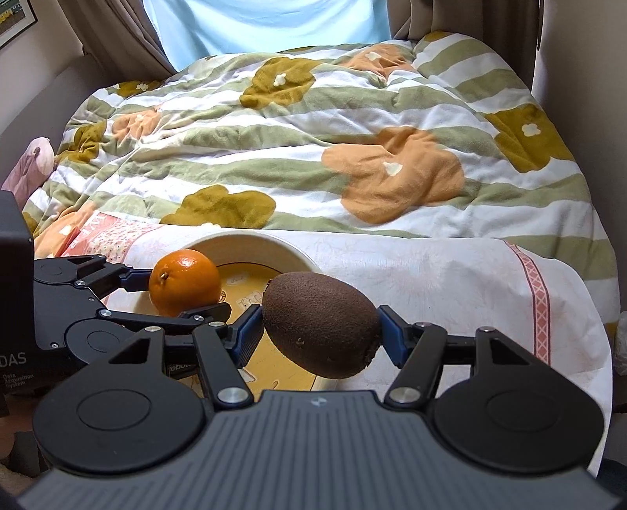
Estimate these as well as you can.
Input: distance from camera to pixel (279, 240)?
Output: Maybe 0.240 metres.
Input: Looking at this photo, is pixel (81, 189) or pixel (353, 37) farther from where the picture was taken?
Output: Pixel (353, 37) is the farther one.
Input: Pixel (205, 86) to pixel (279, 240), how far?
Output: About 0.970 metres, straight-line.
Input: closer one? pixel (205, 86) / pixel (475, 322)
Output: Pixel (475, 322) is nearer the lens.
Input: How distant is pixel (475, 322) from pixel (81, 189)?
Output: Roughly 1.132 metres in a straight line.
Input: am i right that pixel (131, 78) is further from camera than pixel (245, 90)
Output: yes
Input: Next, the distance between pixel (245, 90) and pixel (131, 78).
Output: Around 0.942 metres, point to point.
